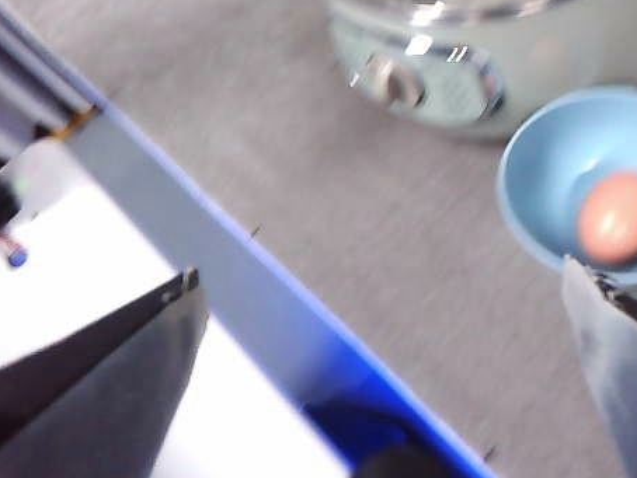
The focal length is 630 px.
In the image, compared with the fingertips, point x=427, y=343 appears lower.
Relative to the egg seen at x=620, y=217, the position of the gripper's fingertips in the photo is lower.
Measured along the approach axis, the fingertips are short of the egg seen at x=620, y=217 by 0.201 m.
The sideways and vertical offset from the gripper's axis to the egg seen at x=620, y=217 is 0.129 m right and 0.083 m down.
